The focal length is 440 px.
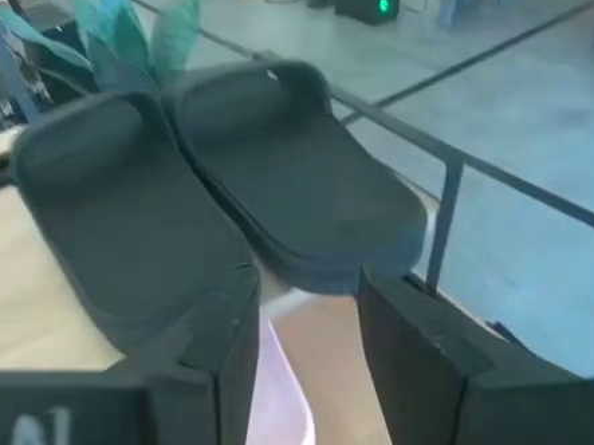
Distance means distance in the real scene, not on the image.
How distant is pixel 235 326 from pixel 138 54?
14.67 inches

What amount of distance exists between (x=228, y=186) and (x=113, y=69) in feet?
0.709

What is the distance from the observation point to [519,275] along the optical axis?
4.850 feet

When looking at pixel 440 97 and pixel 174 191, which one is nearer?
pixel 174 191

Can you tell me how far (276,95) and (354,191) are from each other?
0.088 meters

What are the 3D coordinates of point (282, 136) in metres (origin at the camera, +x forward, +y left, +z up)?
(0.246, 0.009, 0.049)

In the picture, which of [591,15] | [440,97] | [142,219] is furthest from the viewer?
[591,15]

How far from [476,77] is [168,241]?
8.764ft

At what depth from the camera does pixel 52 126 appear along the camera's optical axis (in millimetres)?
227

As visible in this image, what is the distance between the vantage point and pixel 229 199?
209 millimetres

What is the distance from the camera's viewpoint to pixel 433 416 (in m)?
0.069

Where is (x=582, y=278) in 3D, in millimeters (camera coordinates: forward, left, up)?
(1455, -911, -179)

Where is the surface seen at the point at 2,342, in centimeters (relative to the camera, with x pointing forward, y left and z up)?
(19.6, 14.2, -5.8)

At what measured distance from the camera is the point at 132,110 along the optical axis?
0.239 meters

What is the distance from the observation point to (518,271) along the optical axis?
1.488 metres

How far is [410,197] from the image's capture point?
0.203 metres

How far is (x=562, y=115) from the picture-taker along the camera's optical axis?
214.3 cm

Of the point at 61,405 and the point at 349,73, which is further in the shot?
the point at 349,73

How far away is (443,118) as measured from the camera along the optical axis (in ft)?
7.278

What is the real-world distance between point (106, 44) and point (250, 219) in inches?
10.27

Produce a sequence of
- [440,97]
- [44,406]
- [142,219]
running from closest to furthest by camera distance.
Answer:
[44,406], [142,219], [440,97]

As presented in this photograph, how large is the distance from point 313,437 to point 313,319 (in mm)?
97

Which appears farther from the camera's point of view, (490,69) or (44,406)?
(490,69)
